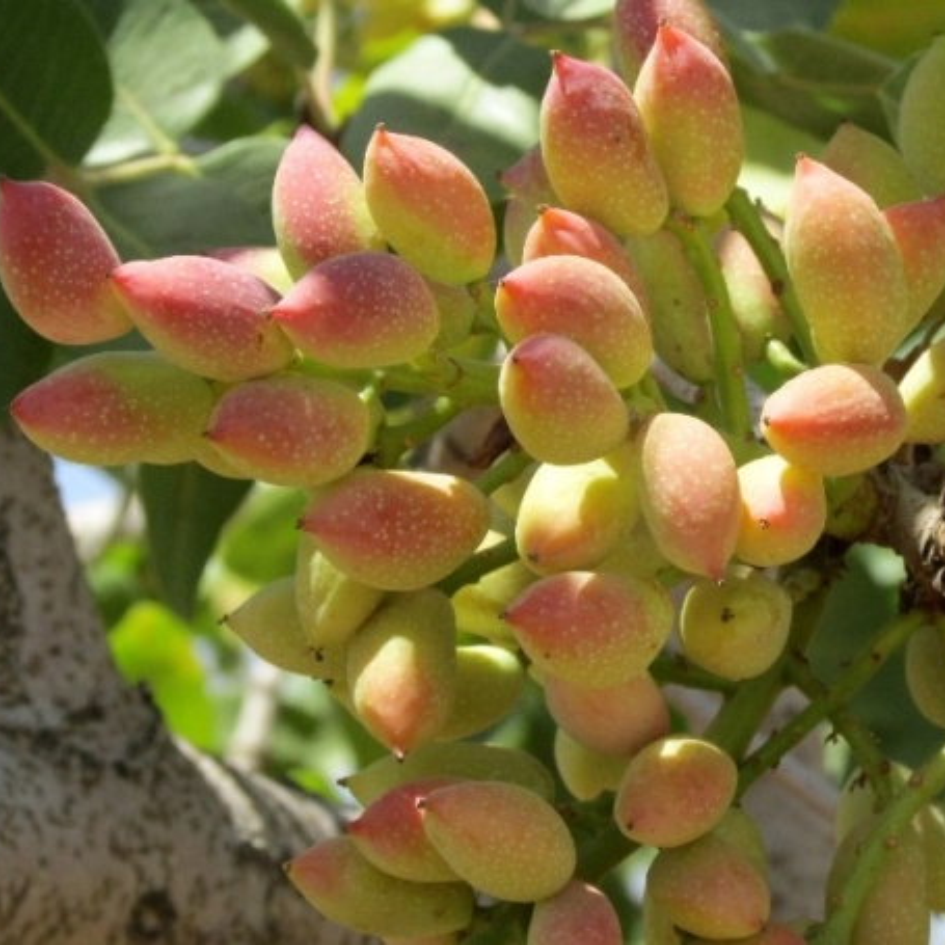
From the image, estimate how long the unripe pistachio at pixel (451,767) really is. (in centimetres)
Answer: 2.3 cm
